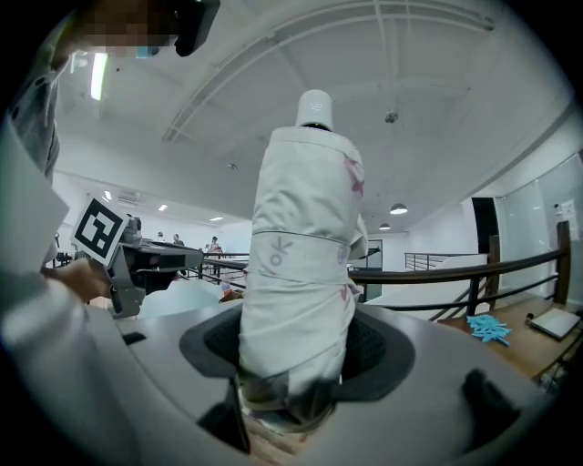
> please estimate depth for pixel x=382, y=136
~2.32 m
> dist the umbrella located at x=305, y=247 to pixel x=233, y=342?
~0.08 m
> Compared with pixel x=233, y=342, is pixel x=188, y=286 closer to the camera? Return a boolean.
False
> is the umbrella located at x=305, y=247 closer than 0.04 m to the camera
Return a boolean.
False
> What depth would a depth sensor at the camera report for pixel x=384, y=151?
~2.70 m
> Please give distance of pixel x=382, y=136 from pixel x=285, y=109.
~2.10 m
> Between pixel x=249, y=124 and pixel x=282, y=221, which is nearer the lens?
Pixel x=282, y=221
